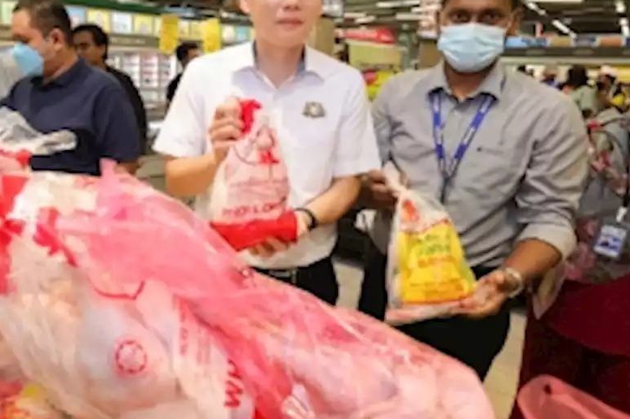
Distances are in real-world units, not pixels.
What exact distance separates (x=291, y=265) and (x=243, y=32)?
35.1 ft

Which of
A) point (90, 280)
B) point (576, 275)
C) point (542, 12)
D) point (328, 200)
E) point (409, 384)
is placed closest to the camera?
point (90, 280)

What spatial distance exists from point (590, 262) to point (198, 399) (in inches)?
64.3

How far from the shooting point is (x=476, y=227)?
1.63 m

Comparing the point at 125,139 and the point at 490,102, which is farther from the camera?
the point at 125,139

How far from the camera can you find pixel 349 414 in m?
0.62

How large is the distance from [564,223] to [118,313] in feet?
4.27

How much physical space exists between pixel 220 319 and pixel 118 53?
963 centimetres

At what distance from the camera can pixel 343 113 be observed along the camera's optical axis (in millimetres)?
1528

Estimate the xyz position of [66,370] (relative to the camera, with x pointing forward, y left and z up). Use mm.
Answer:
(543, 234, -152)

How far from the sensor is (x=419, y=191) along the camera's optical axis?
1.64 meters

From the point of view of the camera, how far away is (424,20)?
4523mm

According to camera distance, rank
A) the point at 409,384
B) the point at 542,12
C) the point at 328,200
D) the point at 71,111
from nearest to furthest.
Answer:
the point at 409,384 < the point at 328,200 < the point at 71,111 < the point at 542,12

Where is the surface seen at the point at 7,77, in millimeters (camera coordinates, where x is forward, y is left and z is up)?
(3315, 1769, 759)

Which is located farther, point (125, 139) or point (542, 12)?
point (542, 12)

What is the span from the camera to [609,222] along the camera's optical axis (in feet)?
6.21

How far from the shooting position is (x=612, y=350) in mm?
1860

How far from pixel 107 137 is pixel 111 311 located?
204 centimetres

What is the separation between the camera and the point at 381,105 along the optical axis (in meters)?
1.79

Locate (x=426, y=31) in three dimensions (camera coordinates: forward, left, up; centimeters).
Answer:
(380, -68, 110)

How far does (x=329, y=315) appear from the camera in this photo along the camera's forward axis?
0.73m

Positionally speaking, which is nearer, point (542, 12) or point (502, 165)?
point (502, 165)

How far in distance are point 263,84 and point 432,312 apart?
2.33ft
